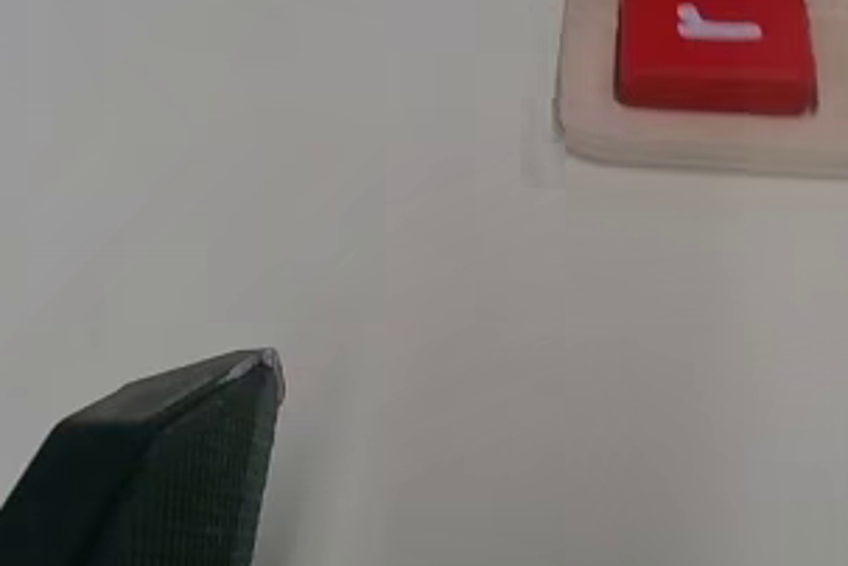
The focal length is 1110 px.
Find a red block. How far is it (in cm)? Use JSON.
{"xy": [712, 32], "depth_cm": 18.6}
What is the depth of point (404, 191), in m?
0.18
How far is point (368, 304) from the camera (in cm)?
16.6
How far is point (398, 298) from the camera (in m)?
0.17
